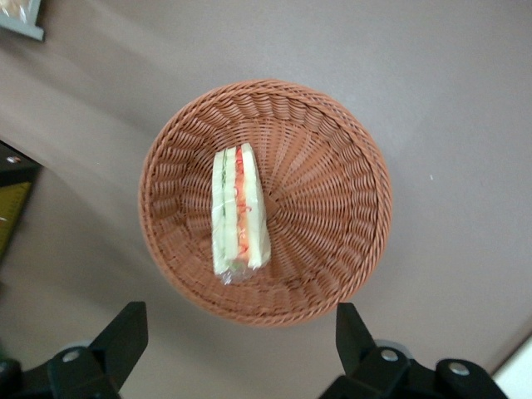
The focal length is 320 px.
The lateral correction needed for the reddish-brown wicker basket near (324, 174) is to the right.
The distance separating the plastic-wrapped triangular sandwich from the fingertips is 16.0 cm.
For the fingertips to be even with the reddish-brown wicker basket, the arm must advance 24.2 cm.
